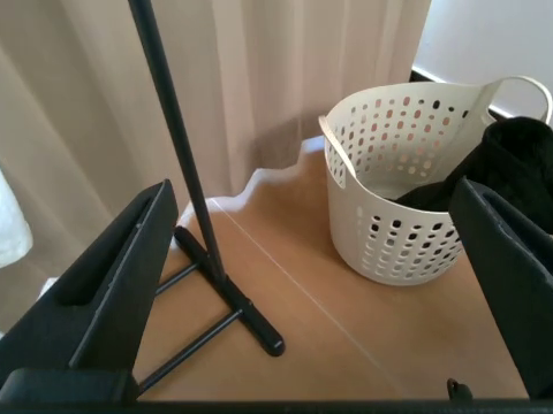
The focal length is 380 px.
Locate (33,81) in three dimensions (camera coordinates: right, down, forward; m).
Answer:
(-0.383, -0.200, 0.603)

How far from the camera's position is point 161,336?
0.790 metres

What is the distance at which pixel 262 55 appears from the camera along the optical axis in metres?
0.809

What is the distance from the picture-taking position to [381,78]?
1.175 meters

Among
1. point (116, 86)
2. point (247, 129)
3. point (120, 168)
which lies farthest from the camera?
point (247, 129)

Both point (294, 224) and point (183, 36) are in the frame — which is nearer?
point (183, 36)

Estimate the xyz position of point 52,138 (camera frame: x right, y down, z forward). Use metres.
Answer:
(-0.395, -0.122, 0.674)

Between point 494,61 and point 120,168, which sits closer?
point 120,168

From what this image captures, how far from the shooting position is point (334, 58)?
947 millimetres

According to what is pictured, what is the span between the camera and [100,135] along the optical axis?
694 mm

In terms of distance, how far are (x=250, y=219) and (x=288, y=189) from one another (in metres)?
0.145

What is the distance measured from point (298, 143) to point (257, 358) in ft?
1.820

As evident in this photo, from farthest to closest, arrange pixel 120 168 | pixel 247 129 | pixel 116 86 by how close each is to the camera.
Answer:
pixel 247 129
pixel 120 168
pixel 116 86

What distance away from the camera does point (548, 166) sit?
1.985ft

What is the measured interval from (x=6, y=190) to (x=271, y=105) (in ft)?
1.847

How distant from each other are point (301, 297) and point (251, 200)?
317mm

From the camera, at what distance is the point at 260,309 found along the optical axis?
82.3 cm

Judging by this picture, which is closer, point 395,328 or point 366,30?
point 395,328

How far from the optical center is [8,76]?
22.67 inches

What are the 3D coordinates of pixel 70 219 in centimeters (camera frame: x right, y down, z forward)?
(-39.7, 2.3, 73.8)

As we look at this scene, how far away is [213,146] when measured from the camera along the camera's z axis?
86.5 centimetres

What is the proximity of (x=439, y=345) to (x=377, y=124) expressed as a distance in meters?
0.505

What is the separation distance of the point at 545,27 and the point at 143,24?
98.6cm
